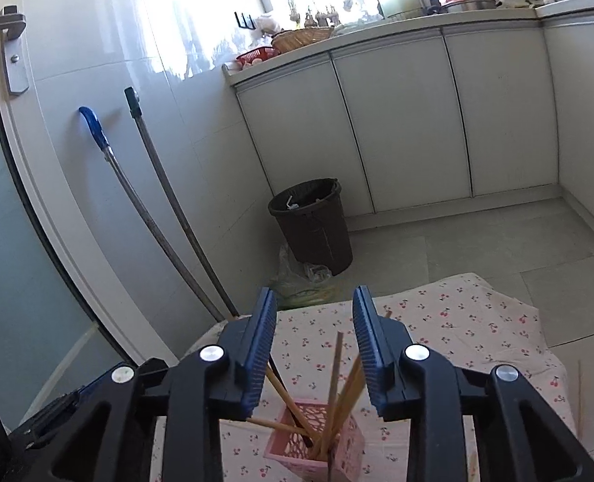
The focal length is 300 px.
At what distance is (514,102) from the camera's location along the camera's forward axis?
771 millimetres

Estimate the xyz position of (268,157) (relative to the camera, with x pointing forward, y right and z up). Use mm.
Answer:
(1181, -118, 336)

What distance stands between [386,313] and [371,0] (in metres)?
1.553

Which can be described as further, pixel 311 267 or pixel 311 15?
pixel 311 15

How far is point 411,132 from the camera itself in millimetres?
963

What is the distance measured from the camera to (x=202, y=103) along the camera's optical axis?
0.892m

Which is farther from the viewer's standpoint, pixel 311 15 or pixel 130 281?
pixel 311 15

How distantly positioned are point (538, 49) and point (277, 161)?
1.119 meters

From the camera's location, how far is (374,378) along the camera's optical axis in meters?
0.076

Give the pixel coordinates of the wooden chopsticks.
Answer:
(333,393)

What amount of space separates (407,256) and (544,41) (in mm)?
972

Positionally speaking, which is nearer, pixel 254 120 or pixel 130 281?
pixel 130 281

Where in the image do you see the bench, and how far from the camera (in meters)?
(468, 328), 0.384 meters

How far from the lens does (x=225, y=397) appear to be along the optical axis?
0.232 ft

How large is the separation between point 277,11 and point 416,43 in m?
0.984

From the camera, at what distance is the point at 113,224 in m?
0.567

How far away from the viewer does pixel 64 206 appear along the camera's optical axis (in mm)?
368

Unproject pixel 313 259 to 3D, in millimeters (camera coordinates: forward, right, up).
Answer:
(1032, 56, -64)

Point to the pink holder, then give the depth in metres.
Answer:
[316,446], 0.266 metres

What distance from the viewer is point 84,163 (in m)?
0.501
